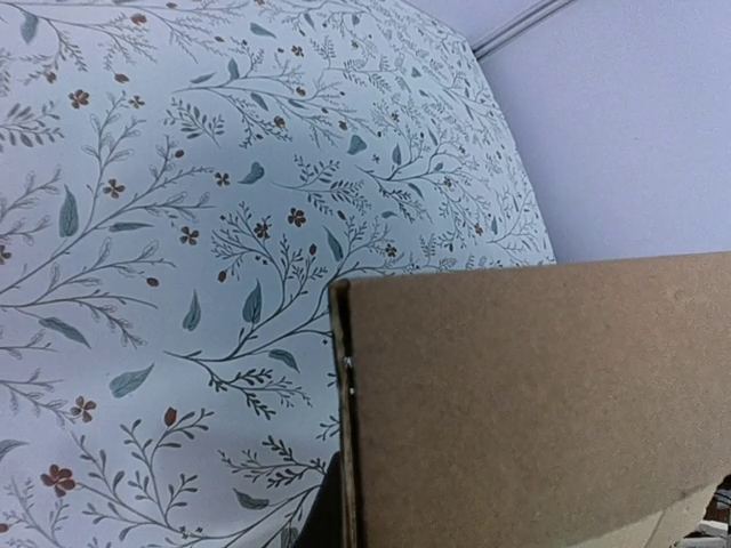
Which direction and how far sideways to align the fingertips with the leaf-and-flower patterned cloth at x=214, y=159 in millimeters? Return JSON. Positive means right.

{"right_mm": -114}

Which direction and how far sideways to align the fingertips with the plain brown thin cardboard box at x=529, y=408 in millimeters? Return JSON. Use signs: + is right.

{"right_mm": 26}

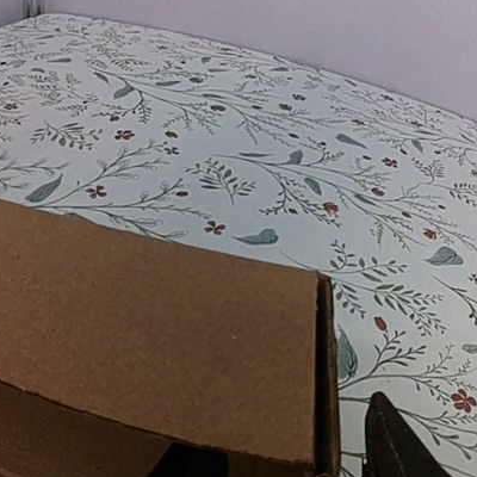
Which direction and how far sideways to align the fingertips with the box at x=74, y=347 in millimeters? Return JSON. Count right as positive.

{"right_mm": -40}

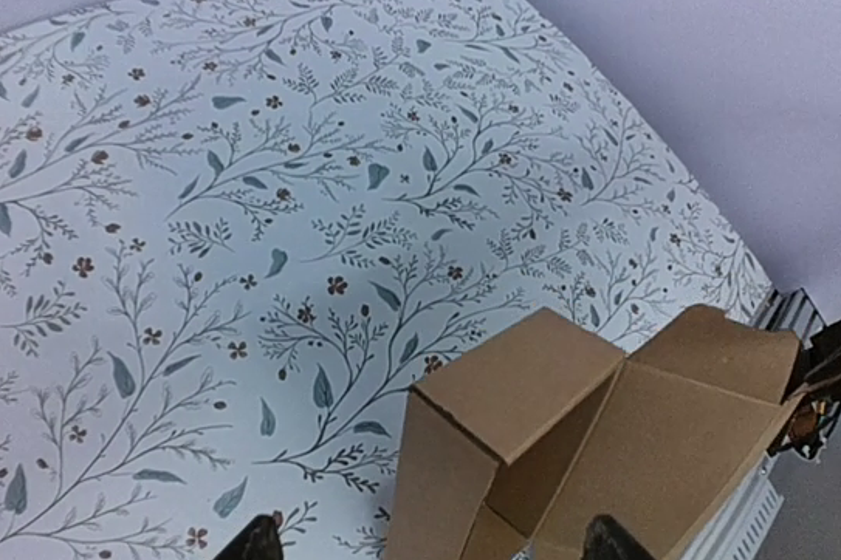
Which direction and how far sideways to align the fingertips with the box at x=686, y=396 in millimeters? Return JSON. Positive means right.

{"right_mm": 123}

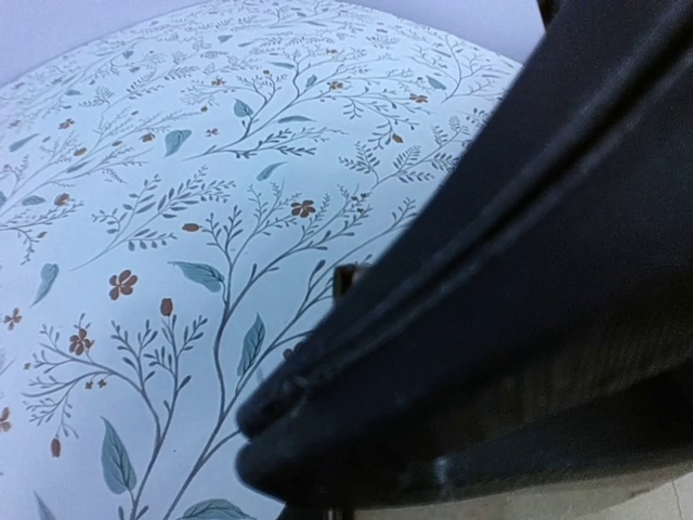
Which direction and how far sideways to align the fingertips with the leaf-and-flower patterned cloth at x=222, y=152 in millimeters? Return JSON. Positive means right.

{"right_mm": -81}

